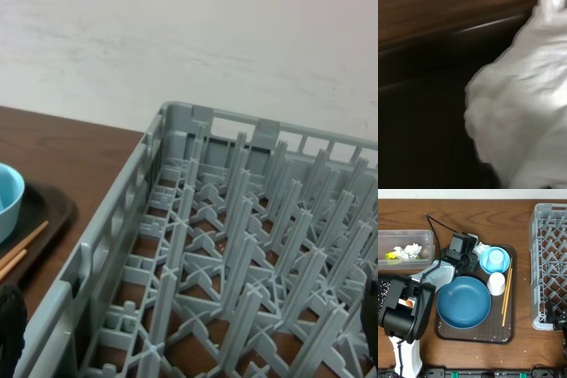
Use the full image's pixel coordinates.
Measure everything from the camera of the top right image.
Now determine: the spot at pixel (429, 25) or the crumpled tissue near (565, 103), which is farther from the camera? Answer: the spot at pixel (429, 25)
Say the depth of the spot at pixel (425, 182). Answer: approximately 111 millimetres
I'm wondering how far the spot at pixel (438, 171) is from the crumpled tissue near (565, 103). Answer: approximately 66 millimetres
